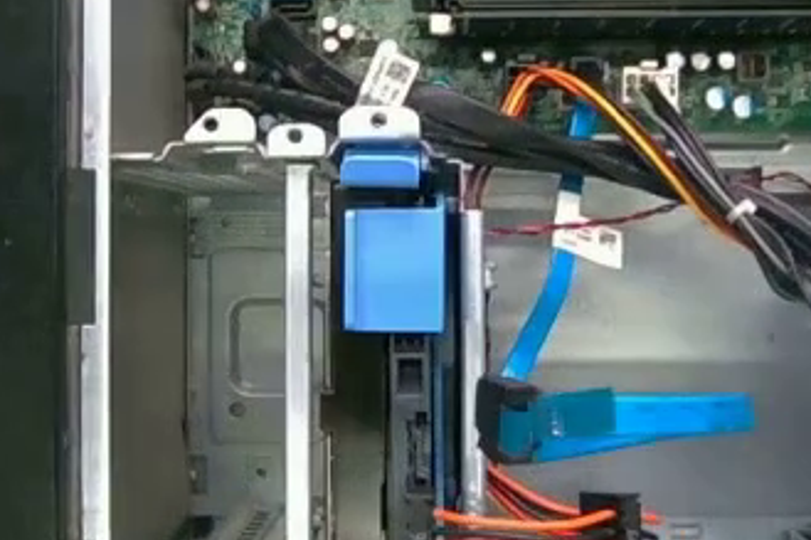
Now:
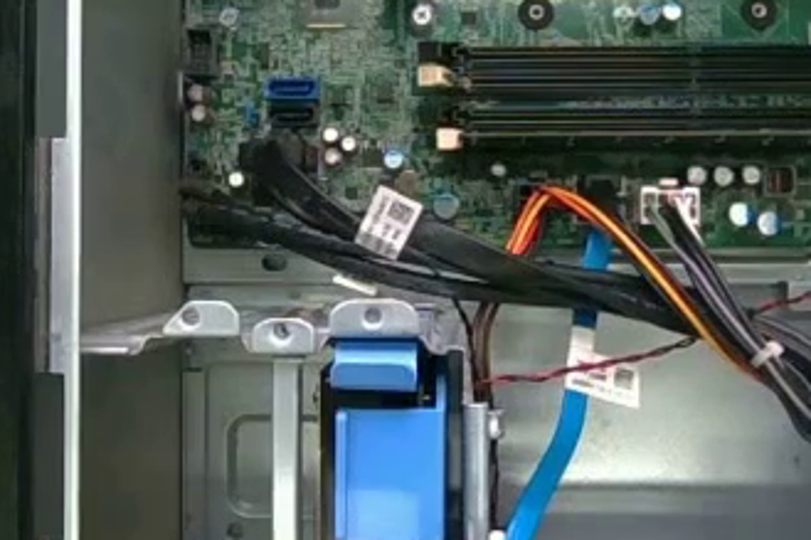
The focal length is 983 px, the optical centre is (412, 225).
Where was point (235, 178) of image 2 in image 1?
[238, 66]
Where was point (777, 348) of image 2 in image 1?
[751, 206]
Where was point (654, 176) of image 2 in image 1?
[635, 60]
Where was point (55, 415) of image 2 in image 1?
[87, 208]
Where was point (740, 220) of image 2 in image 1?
[717, 104]
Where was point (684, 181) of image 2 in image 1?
[663, 64]
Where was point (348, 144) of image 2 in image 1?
[346, 33]
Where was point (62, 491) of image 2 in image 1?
[94, 279]
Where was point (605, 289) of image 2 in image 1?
[590, 153]
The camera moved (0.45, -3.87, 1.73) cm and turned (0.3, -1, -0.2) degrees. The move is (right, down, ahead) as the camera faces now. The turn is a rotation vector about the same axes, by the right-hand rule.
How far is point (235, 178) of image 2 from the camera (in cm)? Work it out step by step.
In image 1: (238, 66)
Lens distortion: small
With the camera's turn undone = (238, 66) rotated by (-0.3, 1, 0.2) degrees = (256, 71)
Disparity in y = 71 - 178 = -107 px
Pixels from centre = 71 - 225 = -154 px
Depth = (focal length * move down - pixels from centre * move ahead) / disparity = (983 * (-3.87) - (-154) * 1.73) / (-107) = (-3804.21 - (-266.42)) / (-107) = -3537.79 / (-107) = 33.1 cm
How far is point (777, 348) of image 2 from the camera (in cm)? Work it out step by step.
In image 1: (751, 206)
Lens distortion: small
With the camera's turn undone = (751, 206) rotated by (-0.3, 1, 0.2) degrees = (770, 212)
Disparity in y = 212 - 348 = -136 px
Pixels from centre = 212 - 225 = -13 px
Depth = (focal length * move down - pixels from centre * move ahead) / disparity = (983 * (-3.87) - (-13) * 1.73) / (-136) = (-3804.21 - (-22.49)) / (-136) = -3781.72 / (-136) = 27.8 cm
